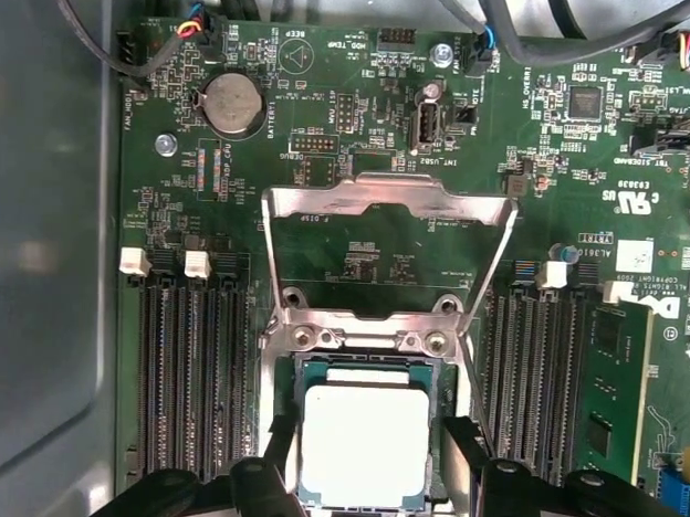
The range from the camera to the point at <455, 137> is 6 inches.
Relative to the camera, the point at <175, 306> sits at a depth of 6 inches.
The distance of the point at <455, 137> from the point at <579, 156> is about 2 inches.
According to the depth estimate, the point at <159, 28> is 6 inches from the camera.
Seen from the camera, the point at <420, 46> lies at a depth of 6 inches.
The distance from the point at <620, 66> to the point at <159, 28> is 6 inches.
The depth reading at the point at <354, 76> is 6 inches.
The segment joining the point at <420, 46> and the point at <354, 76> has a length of 1 inch.
